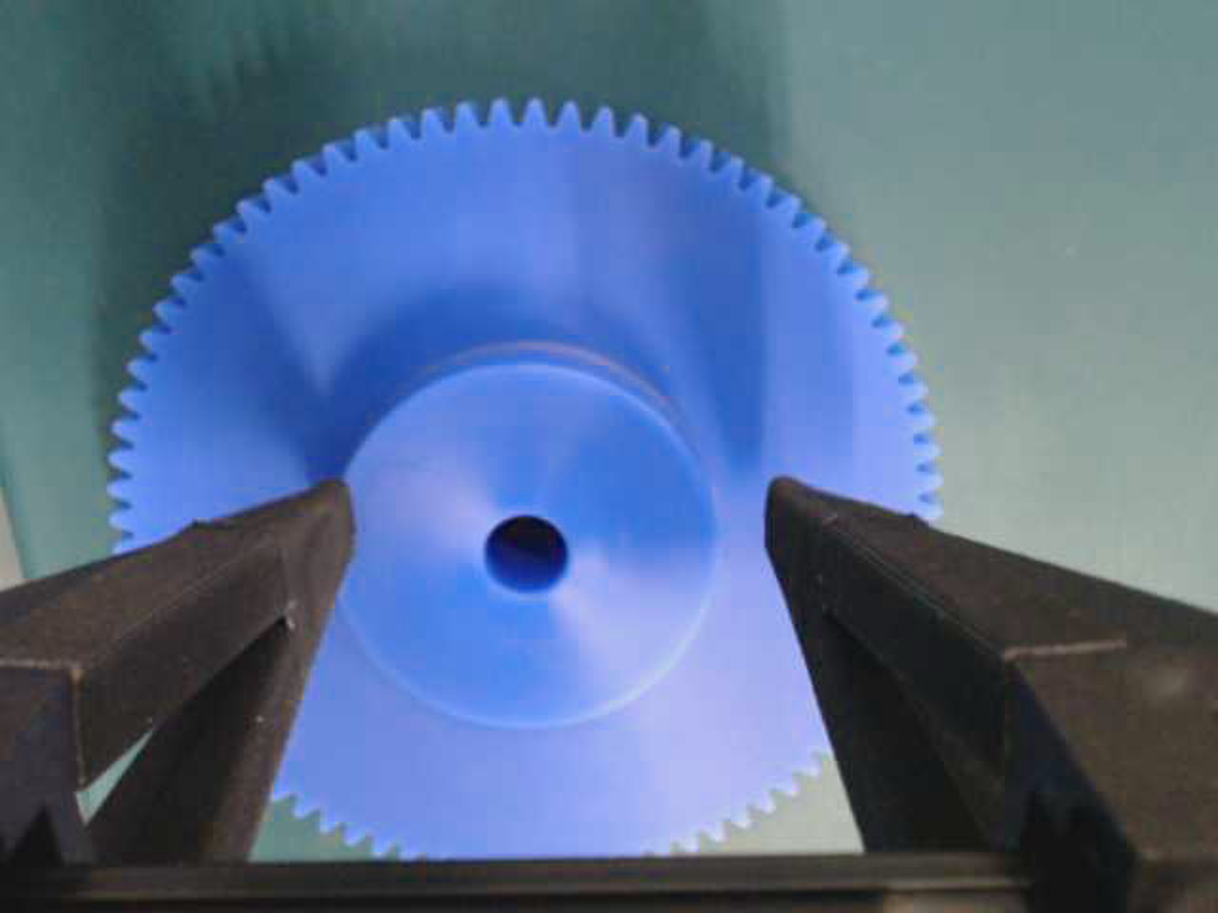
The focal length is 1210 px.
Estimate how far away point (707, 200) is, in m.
0.165
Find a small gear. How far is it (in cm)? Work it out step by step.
Location: (524, 552)
Opposite edges: (325, 149), (747, 805)
Span in the image = √((747 − 325)² + (805 − 149)²) = 780 px
Actual span ≈ 11.7 cm
Depth = focal length × actual span ÷ span in the image = 1210 × 11.7 ÷ 780 = 18.1 cm
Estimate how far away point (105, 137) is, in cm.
18.3
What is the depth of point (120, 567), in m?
0.124
